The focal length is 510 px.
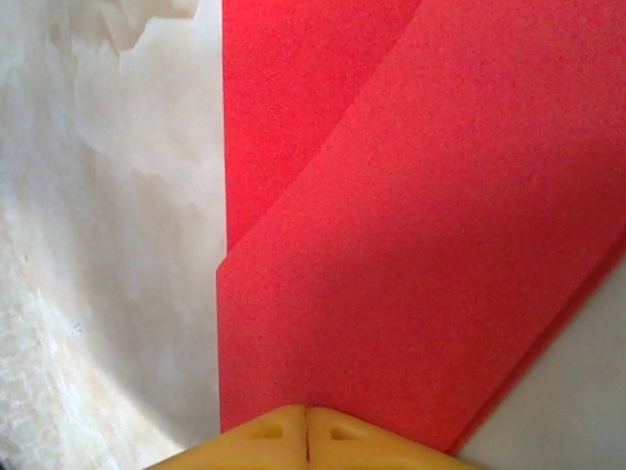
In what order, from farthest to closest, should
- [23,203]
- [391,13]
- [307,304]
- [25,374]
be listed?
[25,374], [23,203], [307,304], [391,13]

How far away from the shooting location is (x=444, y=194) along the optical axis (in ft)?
0.214

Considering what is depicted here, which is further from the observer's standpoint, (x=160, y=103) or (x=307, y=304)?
(x=160, y=103)

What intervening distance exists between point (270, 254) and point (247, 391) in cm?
3.3

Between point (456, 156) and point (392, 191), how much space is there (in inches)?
0.44

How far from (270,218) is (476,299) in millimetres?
40

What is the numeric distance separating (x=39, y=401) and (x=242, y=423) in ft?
0.669

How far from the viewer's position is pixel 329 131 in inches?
3.04

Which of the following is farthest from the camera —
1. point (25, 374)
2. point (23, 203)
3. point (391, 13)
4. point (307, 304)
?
point (25, 374)

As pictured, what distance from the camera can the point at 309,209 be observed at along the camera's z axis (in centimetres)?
8.3

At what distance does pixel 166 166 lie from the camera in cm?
11.6

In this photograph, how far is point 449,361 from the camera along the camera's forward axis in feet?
0.228

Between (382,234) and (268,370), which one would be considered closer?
(382,234)

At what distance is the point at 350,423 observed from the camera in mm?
82

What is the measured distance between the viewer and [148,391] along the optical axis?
0.150 meters

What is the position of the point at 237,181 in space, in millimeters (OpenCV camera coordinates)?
(-14, -10, 96)

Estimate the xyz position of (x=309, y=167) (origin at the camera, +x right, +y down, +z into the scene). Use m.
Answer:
(-0.001, -0.011, 0.082)

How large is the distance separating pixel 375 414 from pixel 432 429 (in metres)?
0.011

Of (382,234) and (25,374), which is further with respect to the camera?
(25,374)

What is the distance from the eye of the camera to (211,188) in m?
0.104

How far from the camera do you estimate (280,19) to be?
0.264ft

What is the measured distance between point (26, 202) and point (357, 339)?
179mm

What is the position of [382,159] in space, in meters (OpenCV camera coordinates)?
(0.010, -0.010, 0.071)
